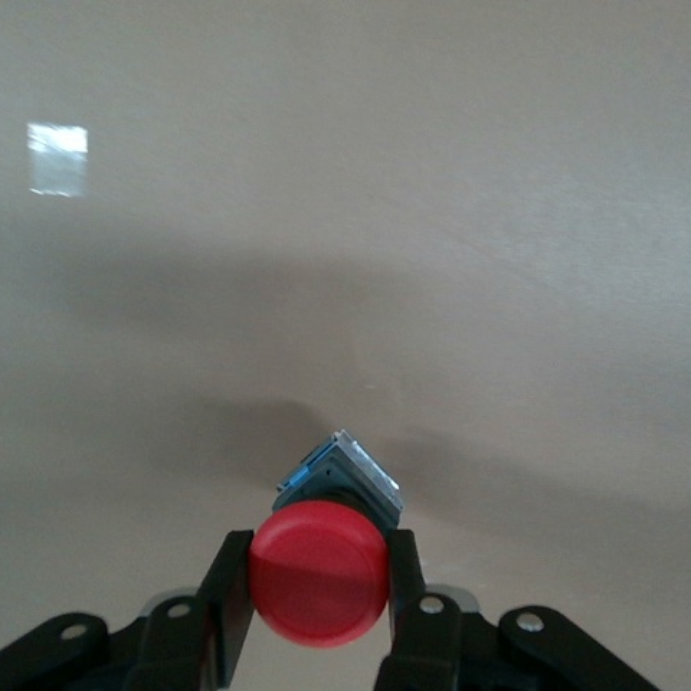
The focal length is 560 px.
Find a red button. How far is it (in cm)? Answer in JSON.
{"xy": [317, 554], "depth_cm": 14.1}
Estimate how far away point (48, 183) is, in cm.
24.8
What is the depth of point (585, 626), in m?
0.267
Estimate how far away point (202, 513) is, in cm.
27.0
